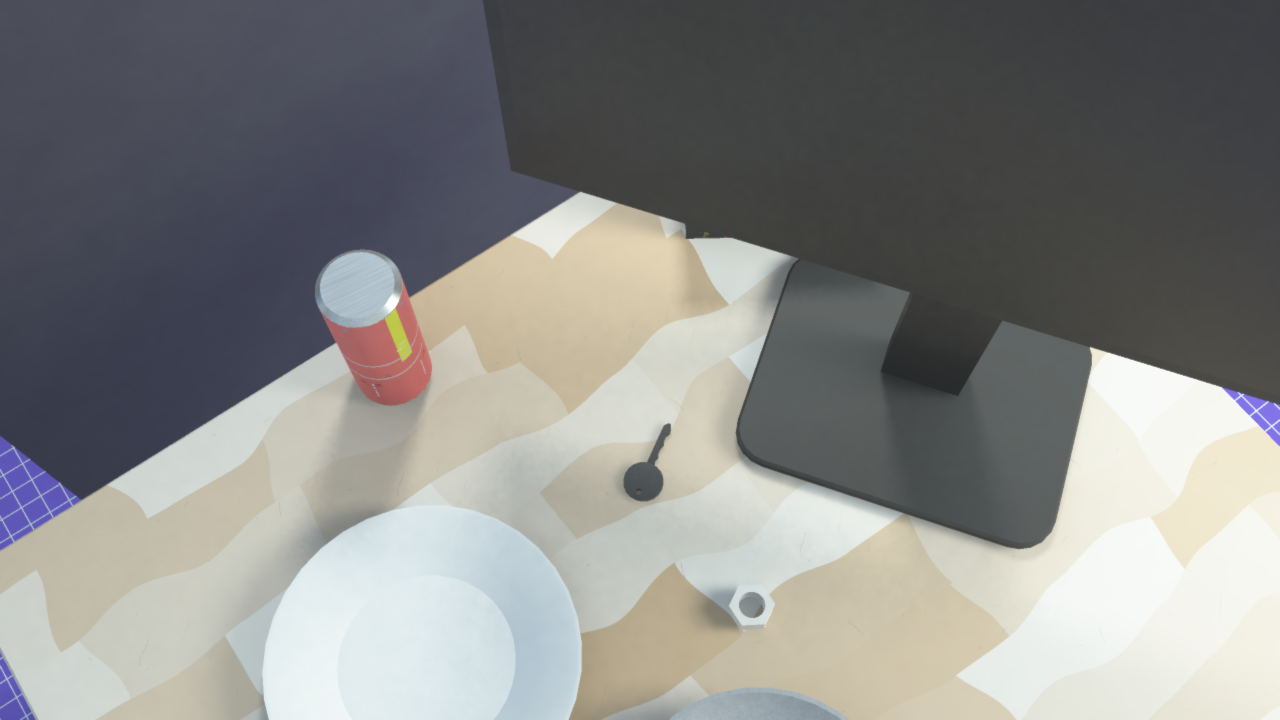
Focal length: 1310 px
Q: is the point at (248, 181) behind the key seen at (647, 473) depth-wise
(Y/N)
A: Y
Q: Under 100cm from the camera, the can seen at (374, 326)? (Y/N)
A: Y
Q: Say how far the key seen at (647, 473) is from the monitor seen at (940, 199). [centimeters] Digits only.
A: 29.8
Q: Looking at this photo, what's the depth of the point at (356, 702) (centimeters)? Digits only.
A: 81.8
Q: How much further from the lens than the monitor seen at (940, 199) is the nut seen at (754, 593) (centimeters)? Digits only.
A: 16.0
